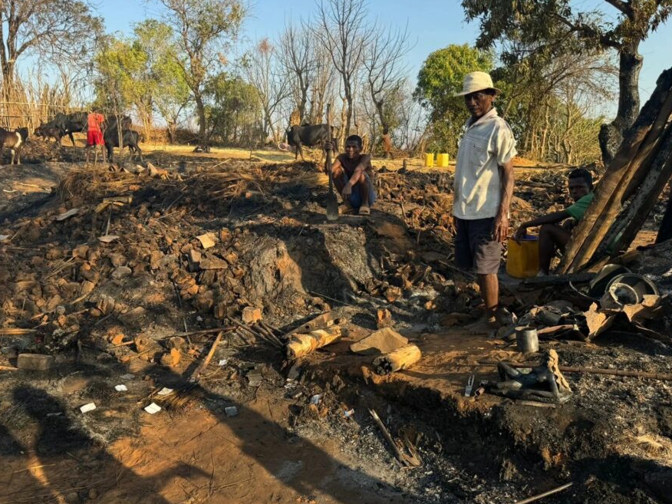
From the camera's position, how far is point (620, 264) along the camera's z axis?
4252mm

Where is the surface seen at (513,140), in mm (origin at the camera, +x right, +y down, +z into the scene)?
(1221, -769, 3677)

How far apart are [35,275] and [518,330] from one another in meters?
4.95

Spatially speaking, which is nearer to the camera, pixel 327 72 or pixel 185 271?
pixel 185 271

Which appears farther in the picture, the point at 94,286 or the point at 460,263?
the point at 94,286

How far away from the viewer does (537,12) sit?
1098cm

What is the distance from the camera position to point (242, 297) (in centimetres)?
504

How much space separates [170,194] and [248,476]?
17.6ft

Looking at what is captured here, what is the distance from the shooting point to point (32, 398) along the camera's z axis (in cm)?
368

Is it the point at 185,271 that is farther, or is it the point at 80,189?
the point at 80,189

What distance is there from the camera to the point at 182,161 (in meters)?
13.8

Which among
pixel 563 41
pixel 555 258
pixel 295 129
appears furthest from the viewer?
pixel 295 129

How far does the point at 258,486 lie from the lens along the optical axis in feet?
9.04

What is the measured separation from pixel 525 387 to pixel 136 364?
2941 mm

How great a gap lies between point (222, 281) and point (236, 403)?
5.95 feet

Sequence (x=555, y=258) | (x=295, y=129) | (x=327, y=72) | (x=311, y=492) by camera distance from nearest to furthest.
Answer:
(x=311, y=492), (x=555, y=258), (x=295, y=129), (x=327, y=72)

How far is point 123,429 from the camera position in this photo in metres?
3.30

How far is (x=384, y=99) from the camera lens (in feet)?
64.0

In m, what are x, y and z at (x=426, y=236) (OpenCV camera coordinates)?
(1.04, -0.18, 6.16)

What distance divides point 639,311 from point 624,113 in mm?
9335

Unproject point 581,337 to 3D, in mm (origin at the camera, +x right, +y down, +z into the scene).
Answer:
(1595, 551, 3525)

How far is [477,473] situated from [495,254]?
1.57 meters

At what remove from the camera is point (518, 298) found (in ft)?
14.2
